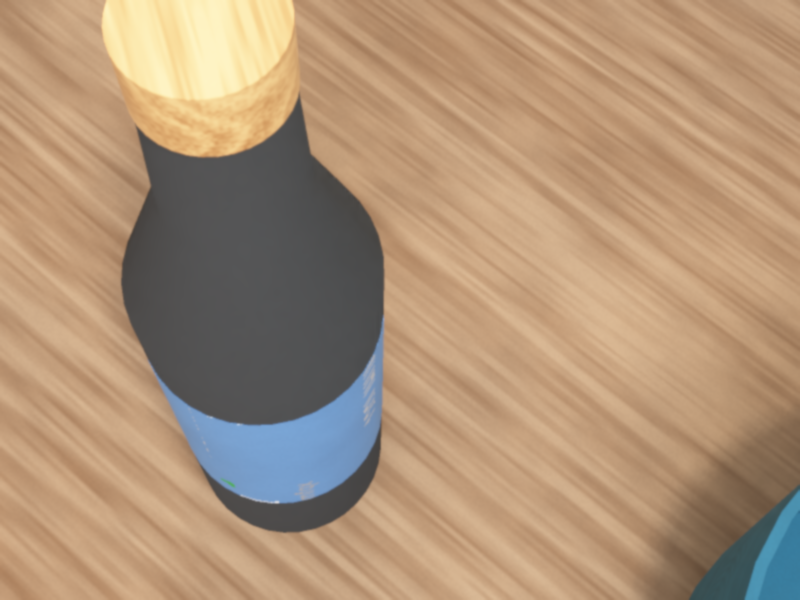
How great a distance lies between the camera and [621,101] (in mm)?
455

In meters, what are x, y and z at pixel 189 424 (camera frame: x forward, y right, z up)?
(0.303, -0.054, -0.032)

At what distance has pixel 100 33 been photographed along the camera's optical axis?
0.463m

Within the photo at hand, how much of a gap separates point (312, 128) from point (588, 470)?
6.40 inches

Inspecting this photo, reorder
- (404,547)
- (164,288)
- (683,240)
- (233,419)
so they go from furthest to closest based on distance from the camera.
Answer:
(683,240) → (404,547) → (233,419) → (164,288)

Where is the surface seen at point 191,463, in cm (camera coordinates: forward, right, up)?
(39.5, -6.9, -5.4)

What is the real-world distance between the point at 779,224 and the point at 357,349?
22.6cm

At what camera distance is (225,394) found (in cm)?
26.2

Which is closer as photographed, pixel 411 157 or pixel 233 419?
pixel 233 419

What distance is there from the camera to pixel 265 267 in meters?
0.233

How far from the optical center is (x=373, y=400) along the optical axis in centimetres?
32.0

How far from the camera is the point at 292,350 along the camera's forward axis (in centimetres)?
25.3

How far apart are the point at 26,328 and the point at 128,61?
250 millimetres

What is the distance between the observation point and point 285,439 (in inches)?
11.56

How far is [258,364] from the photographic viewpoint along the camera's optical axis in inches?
9.97

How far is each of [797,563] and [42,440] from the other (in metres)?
0.250

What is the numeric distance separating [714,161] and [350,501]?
0.618 ft

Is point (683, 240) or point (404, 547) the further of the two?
point (683, 240)

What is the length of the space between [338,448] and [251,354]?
2.99 inches

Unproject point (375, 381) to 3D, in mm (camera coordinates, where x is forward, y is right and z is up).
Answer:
(310, -6, -21)

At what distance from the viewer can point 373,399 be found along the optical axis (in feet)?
1.048

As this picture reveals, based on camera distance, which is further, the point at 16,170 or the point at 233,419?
the point at 16,170

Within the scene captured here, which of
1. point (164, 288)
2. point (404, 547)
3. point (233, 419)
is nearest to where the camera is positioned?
point (164, 288)
